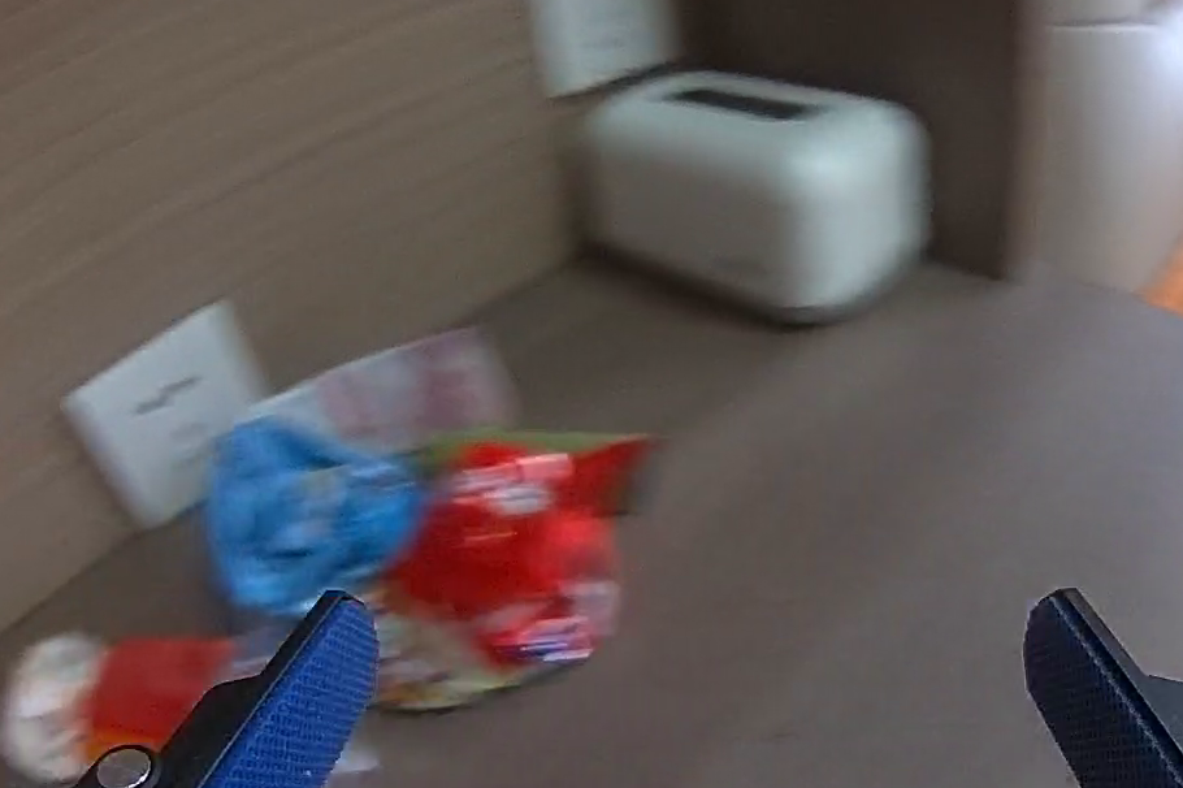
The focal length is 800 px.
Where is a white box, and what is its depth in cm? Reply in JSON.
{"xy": [755, 190], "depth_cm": 36.4}
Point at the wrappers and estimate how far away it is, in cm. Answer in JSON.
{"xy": [432, 555], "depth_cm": 24.5}
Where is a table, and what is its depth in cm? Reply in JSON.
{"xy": [822, 684], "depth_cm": 24.5}
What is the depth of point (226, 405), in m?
0.34
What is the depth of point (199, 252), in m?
0.31
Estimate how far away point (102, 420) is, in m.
0.29
